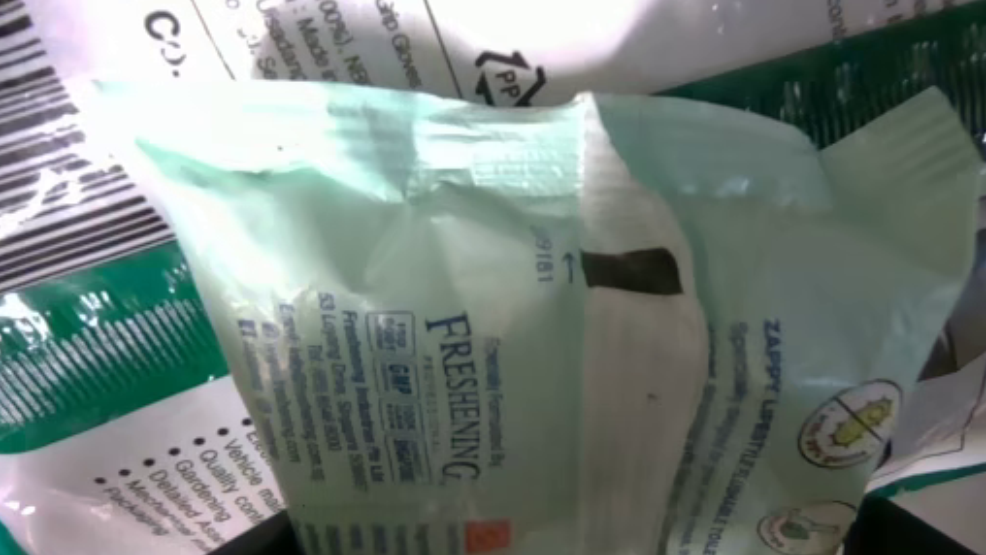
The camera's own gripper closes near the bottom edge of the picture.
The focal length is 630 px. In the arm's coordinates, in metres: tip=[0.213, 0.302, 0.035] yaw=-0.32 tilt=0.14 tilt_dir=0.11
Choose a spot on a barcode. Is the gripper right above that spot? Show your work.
Barcode: at (61, 216)
Going straight down, the gripper lands at: (582, 530)
Offset right in the picture ≈ -0.064 m
Offset up in the picture ≈ 0.047 m
Picture right, in the arm's axes = (cos(yaw), sin(yaw)) = (cos(-0.32), sin(-0.32)) = (0.949, -0.315)
Picture up, in the arm's axes = (-sin(yaw), cos(yaw)) = (0.315, 0.949)
Move = offset right × picture right + offset up × picture up = -0.064 × (0.949, -0.315) + 0.047 × (0.315, 0.949) = (-0.046, 0.065) m
Goal = tip + move = (0.213, 0.302) + (-0.046, 0.065) = (0.167, 0.367) m
Length of the move = √((-0.046)² + 0.065²) = 0.080 m
Lined up (within 0.02 m)? 0.080 ≥ 0.02, so no
